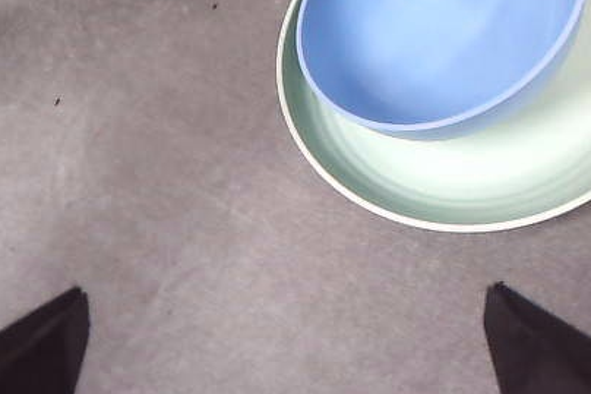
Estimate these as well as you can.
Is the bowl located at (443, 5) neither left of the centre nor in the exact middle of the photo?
yes
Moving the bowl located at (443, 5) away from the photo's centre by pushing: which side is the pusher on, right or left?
left
